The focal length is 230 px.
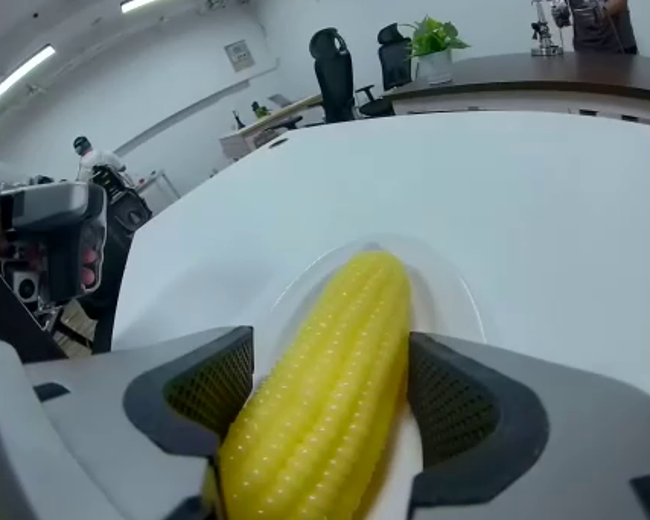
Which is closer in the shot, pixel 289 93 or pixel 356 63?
pixel 356 63

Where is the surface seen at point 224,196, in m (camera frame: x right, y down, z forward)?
(-0.217, -0.131, 0.458)

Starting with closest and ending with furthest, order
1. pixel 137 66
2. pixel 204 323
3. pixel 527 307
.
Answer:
pixel 527 307, pixel 204 323, pixel 137 66

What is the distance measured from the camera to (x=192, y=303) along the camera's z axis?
0.24 meters

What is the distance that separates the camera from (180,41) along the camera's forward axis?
2.67 meters

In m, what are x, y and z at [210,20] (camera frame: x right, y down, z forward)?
(-2.272, -4.507, 2.721)

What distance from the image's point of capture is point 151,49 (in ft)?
8.09

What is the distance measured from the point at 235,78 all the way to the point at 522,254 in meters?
5.38

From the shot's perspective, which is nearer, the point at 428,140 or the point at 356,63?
the point at 428,140

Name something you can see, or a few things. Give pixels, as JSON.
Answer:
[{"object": "cob", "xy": [325, 424]}]

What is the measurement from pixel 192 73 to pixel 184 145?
141.1 cm

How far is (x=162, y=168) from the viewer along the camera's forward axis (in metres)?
3.59

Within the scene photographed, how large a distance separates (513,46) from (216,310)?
284.6cm

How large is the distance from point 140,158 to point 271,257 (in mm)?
4870

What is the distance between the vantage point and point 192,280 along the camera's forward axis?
0.27 m

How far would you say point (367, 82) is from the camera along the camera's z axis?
271.0 cm

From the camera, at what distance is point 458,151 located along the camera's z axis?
0.789ft

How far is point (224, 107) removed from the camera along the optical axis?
147.83 inches
